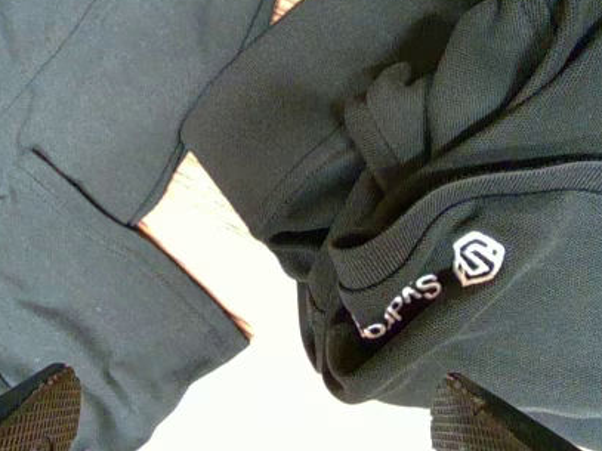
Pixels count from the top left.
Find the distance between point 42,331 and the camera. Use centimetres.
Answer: 27.1
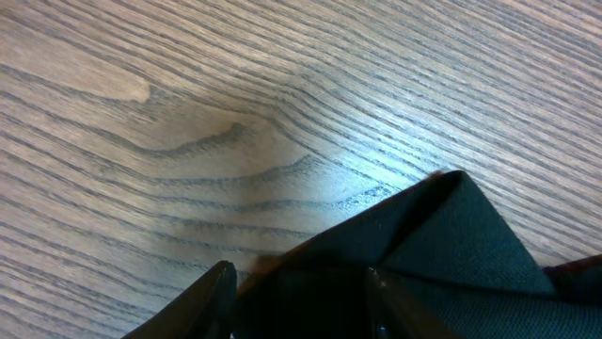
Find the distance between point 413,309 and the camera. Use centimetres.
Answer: 6.5
